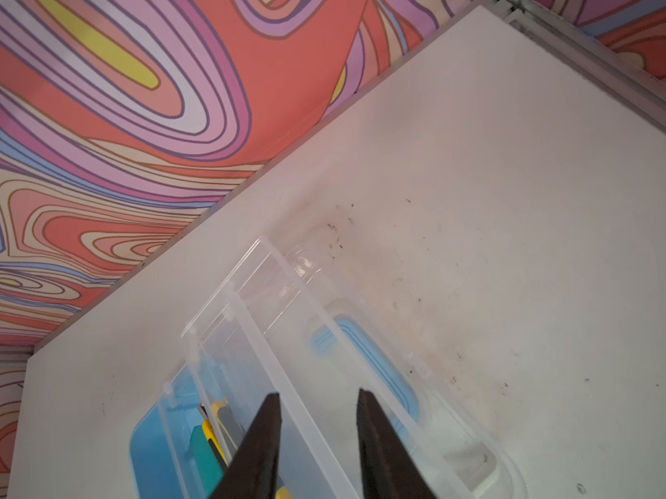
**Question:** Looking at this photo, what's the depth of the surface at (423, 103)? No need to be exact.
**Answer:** 38 cm

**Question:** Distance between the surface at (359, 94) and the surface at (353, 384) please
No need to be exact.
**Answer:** 39 cm

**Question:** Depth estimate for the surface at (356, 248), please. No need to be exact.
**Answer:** 36 cm

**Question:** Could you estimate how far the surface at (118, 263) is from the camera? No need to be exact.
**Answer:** 55 cm

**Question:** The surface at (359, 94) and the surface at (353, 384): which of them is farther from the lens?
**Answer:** the surface at (359, 94)

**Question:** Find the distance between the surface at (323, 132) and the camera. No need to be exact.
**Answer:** 44 cm

